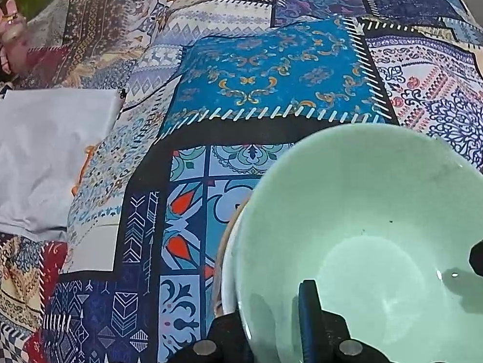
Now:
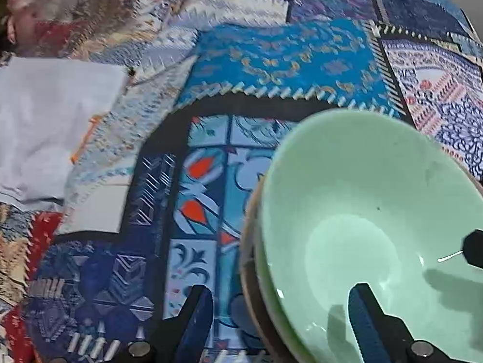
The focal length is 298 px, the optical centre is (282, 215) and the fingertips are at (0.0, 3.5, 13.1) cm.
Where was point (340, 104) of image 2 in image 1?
[320, 117]
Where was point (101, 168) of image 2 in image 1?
[95, 206]
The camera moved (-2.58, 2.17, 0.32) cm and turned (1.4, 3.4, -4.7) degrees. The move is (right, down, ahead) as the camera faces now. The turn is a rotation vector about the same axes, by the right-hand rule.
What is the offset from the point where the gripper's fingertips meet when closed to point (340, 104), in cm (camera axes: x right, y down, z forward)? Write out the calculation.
In image 1: (320, 117)
Lens distortion: small
Corrected for the turn = (320, 117) rotated by (-1.4, -3.4, 4.7) degrees = (309, 128)
Parallax in x = 309 - 340 = -31 px
Pixels from centre = 309 - 282 = 27 px
Depth = (focal length * move right - pixels from centre * move ahead) / parallax = (298 * (-2.58) - 27 * 0.32) / (-31) = (-768.84 - 8.64) / (-31) = -777.48 / (-31) = 25.1 cm
Right of the camera ≈ 5.2 cm
Down from the camera ≈ -10.0 cm
Offset = (right, down, depth) - fingertips = (5.2, -10.0, 25.1) - (0.0, 3.5, 13.1) = (5.2, -13.5, 12.0) cm
Between the fingers? no
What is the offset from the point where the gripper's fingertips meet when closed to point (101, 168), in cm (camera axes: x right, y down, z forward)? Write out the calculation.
In image 1: (95, 206)
Lens distortion: too large to triangulate
Estimated depth ≈ 20.4 cm
Right of the camera ≈ -14.4 cm
Down from the camera ≈ -3.8 cm
Offset = (right, down, depth) - fingertips = (-14.4, -3.8, 20.4) - (0.0, 3.5, 13.1) = (-14.4, -7.3, 7.3) cm
Between the fingers? no
